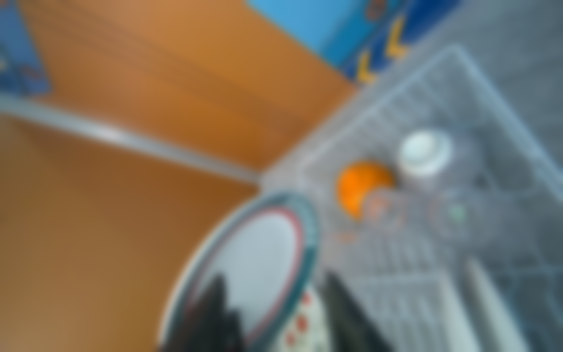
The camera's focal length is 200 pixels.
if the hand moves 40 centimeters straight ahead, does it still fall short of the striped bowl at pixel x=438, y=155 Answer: no
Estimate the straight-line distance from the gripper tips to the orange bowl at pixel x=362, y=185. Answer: 31.9 centimeters
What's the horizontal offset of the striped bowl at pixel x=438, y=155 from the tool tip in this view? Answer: right: 23.2 centimeters
